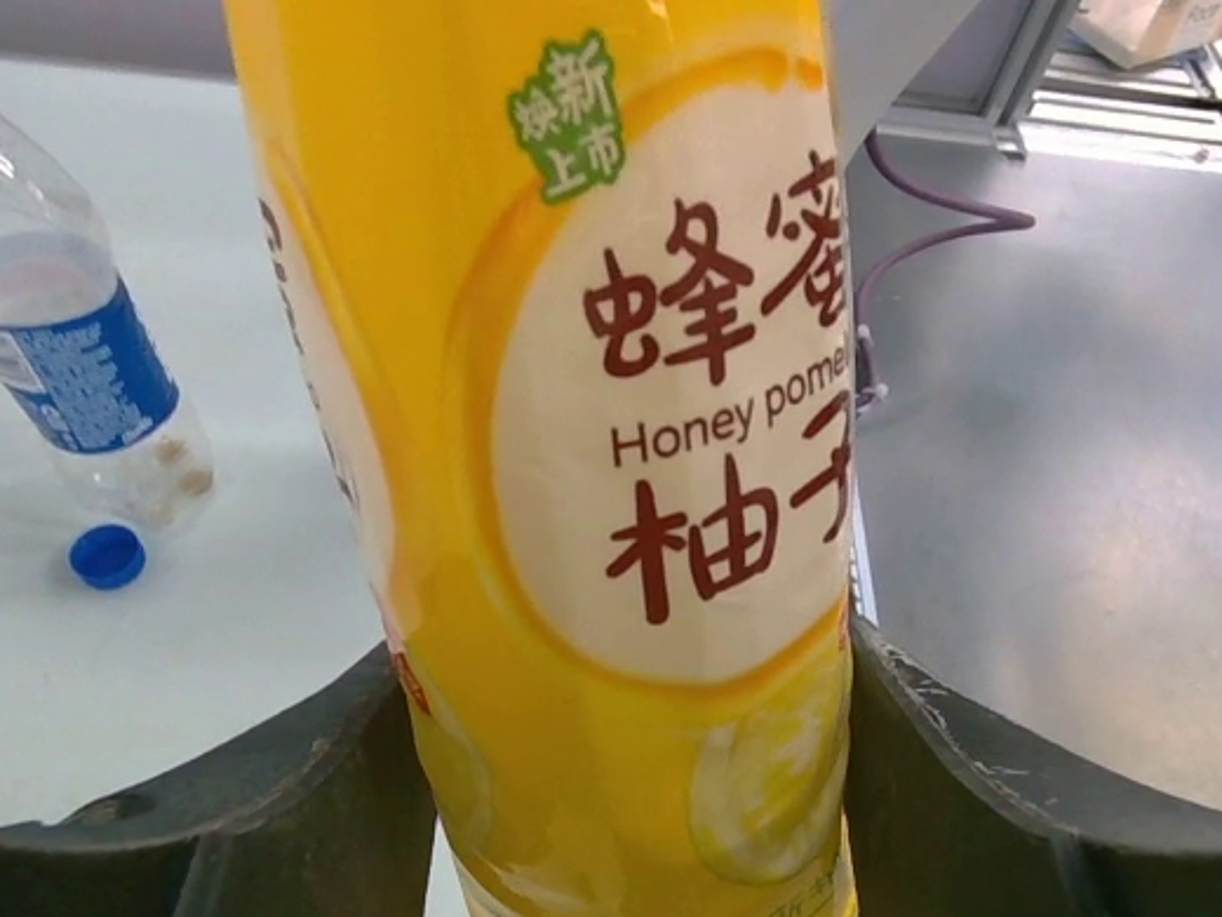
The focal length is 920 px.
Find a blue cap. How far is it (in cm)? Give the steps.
Position in the image: (104, 553)
Edge pixels: (85, 580), (133, 532)
Size in pixels = √((133 − 85)² + (580 − 532)²) = 68 px
True size ≈ 3.0 cm
Distance from the camera = focal length × true size ÷ size in pixels = 920 × 3.0 ÷ 68 = 40.6 cm
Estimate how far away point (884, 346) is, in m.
0.583
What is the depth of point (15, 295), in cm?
32.6
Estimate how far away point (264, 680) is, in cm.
42.0
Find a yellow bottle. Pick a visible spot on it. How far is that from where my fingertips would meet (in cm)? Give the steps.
Where the fingertips would meet: at (647, 633), depth ≈ 14.9 cm
Yellow bottle: at (553, 189), depth ≈ 7.6 cm
Forward = object depth − fingertip depth = 7.6 − 14.9 = -7.3 cm
Right of the fingertips ≈ -0.7 cm
Down from the fingertips ≈ -4.6 cm
Straight-line distance = √(forward² + right² + down²) = √((-7.3)² + (-0.7)² + (-4.6)²) = 8.7 cm
